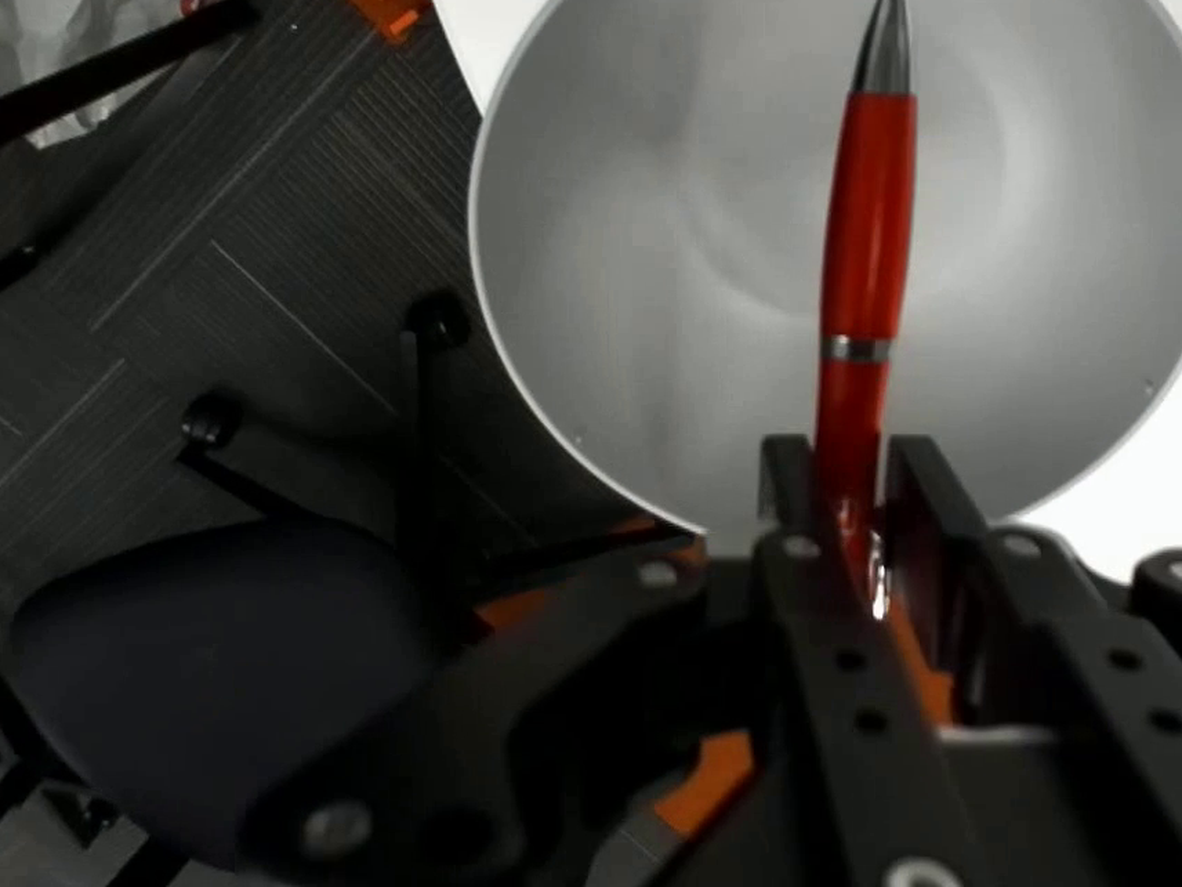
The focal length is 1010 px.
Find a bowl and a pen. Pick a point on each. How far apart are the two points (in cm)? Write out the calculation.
Bowl: at (627, 239), depth ~ 29.6 cm
Pen: at (869, 224), depth ~ 15.5 cm
Gap in the image plane ~ 4.6 cm
Depth gap = 29.6 - 15.5 = 14.1 cm
Distance = sqrt(gap in the image plane**2 + depth gap**2) = sqrt(4.6**2 + 14.1**2) = 14.8 cm
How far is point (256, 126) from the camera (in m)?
1.16
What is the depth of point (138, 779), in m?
1.08
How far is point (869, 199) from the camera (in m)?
0.15
